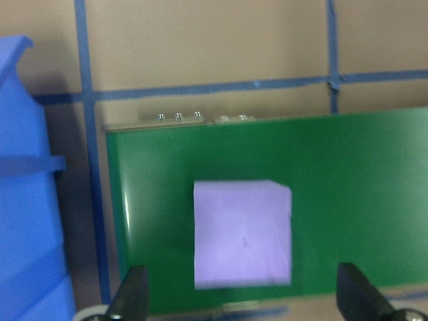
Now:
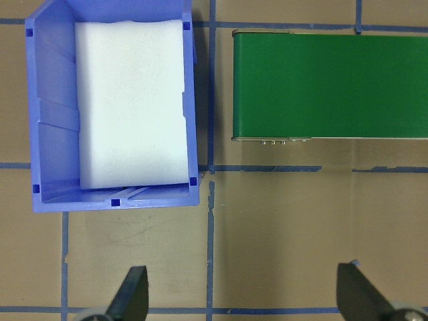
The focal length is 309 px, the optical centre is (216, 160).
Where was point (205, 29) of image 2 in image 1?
[77, 105]
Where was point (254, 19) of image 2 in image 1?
[159, 82]
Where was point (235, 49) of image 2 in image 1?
[106, 162]
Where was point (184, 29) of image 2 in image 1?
out of view
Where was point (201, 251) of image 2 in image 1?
out of view
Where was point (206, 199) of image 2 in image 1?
out of view
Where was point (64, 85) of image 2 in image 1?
out of view
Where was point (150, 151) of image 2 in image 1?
out of view
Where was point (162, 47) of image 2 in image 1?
out of view
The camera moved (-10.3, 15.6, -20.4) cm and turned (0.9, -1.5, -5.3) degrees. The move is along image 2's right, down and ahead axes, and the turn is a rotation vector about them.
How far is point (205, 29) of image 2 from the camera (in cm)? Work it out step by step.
Same point in image 1: (77, 105)
Lens distortion: small
Corrected for the turn = (77, 105) rotated by (-0.9, 1.5, 5.3) degrees = (92, 99)
Shift in x = 92 - 205 = -113 px
Pixels from centre = 92 - 216 = -124 px
Depth = (focal length * move right - pixels from centre * move ahead) / shift = (309 * (-10.3) - (-124) * (-20.4)) / (-113) = (-3182.7 - 2529.6) / (-113) = -5712.3 / (-113) = 50.6 cm
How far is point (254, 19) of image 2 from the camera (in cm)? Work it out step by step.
Same point in image 1: (159, 82)
Lens distortion: small
Corrected for the turn = (159, 82) rotated by (-0.9, 1.5, 5.3) degrees = (175, 83)
Shift in x = 175 - 254 = -79 px
Pixels from centre = 175 - 216 = -41 px
Depth = (focal length * move right - pixels from centre * move ahead) / shift = (309 * (-10.3) - (-41) * (-20.4)) / (-79) = (-3182.7 - 836.4) / (-79) = -4019.1 / (-79) = 50.9 cm
